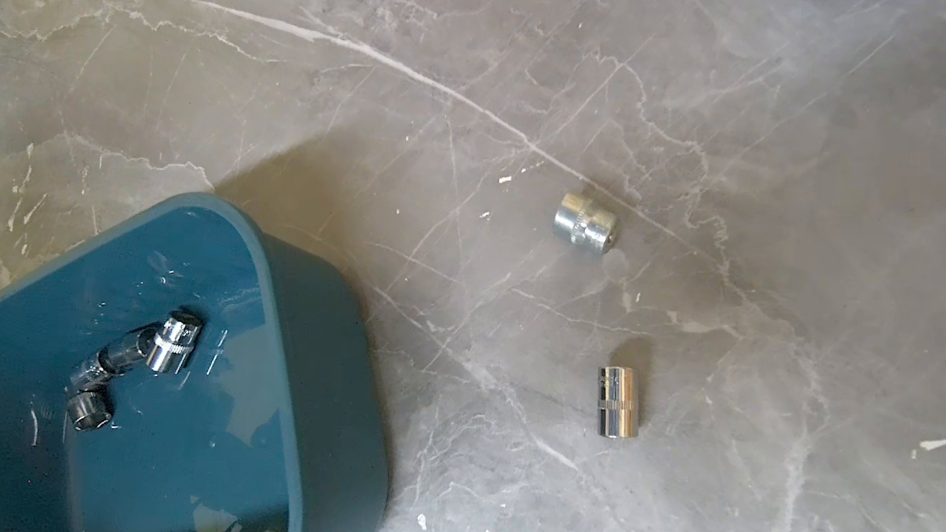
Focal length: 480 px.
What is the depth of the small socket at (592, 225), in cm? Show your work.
Real span ≈ 2.5 cm
Opposite edges: (557, 209), (615, 237)
Apparent span = sqrt((615 - 557)^2 + (237 - 209)^2) = 64 px
Depth = focal length * real span / apparent span = 480 * 2.5 / 64 = 18.8 cm
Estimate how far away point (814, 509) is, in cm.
17.0
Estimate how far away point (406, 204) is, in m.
0.236
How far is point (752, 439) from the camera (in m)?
0.178
